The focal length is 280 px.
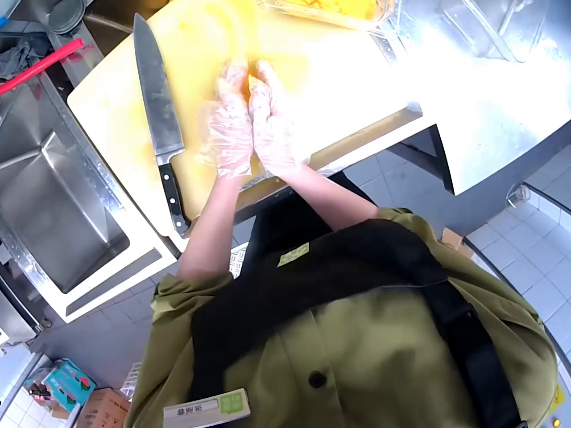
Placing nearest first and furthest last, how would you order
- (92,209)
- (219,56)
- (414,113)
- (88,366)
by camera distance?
(219,56), (414,113), (92,209), (88,366)

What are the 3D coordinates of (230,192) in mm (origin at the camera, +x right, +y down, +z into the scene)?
(-70, -27, 349)

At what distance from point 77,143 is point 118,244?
1.744ft

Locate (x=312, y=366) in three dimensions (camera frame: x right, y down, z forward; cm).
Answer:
(2.3, 11.3, 18.3)

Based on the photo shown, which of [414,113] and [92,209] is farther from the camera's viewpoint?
[92,209]

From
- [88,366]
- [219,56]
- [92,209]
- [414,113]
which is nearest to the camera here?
[219,56]

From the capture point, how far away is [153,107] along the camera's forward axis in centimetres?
36.0

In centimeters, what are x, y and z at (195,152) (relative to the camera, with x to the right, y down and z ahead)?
(-13.6, -9.5, 39.8)

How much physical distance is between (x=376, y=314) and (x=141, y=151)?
384 mm

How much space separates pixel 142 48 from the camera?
32.5cm

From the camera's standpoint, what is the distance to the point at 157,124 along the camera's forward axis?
37.0 centimetres

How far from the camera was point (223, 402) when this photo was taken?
0.166m

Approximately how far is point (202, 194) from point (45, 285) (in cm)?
57.0

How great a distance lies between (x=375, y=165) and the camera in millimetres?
1216

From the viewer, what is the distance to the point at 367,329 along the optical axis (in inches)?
7.25

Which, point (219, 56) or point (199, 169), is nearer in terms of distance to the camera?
point (219, 56)

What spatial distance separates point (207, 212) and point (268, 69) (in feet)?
0.668

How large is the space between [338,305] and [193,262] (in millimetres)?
194

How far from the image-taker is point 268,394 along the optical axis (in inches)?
6.43

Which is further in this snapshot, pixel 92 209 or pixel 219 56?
pixel 92 209

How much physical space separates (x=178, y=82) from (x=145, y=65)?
0.214ft

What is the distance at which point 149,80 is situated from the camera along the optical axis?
0.345 meters

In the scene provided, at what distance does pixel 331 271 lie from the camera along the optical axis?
0.226 meters
